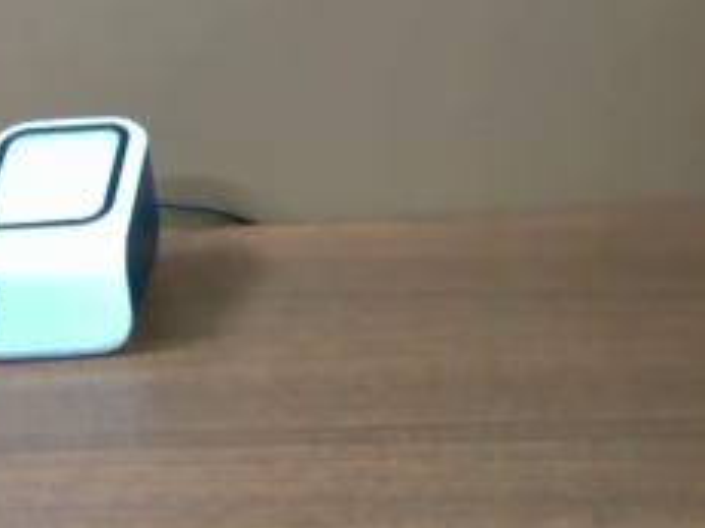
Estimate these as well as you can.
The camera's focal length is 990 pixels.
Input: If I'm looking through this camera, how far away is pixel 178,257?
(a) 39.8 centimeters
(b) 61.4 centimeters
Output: b
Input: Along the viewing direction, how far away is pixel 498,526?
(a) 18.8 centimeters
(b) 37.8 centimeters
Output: b
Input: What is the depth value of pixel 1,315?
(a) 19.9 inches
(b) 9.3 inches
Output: a
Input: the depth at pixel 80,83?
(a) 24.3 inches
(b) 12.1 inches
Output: a
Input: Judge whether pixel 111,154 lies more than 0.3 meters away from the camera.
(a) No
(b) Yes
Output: b
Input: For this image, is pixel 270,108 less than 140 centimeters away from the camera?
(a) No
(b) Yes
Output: b
